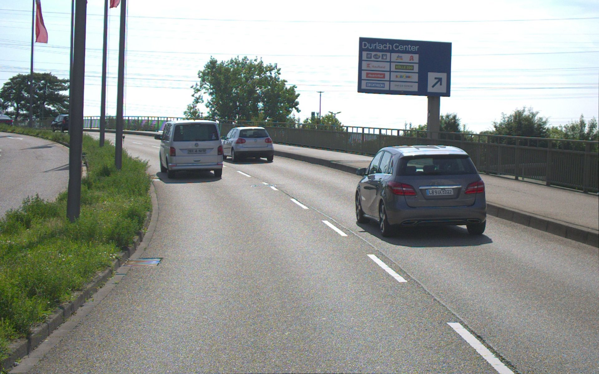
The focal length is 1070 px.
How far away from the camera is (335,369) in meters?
7.80

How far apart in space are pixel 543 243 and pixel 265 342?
9.26 metres

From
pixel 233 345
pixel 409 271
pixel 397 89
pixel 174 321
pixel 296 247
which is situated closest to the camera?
pixel 233 345

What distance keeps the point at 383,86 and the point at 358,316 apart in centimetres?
2928

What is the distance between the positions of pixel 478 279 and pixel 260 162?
1221 inches

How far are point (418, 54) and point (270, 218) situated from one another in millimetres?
18231

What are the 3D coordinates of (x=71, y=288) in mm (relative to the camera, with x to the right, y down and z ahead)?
(-2185, 1009, 10322)

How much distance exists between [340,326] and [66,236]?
258 inches

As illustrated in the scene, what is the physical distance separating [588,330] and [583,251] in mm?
6805

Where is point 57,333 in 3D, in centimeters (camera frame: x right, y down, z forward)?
(-207, 129, 922)

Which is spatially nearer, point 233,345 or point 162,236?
point 233,345

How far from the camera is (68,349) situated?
8.47 meters

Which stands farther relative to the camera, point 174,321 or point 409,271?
point 409,271

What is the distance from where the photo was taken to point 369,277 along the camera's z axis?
13.3 metres

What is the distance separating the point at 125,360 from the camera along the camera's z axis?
8.05 meters

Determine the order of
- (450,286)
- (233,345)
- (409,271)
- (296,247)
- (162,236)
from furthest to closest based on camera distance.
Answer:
(162,236), (296,247), (409,271), (450,286), (233,345)

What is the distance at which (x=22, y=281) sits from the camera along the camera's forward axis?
33.7ft

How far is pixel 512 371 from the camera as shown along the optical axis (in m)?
7.74

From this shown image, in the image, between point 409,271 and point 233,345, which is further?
point 409,271

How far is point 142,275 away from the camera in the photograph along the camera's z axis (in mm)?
13449

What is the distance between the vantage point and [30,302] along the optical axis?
892 centimetres

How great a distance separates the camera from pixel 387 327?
9.55 metres

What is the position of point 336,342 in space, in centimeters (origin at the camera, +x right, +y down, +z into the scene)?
(33, 132, 888)
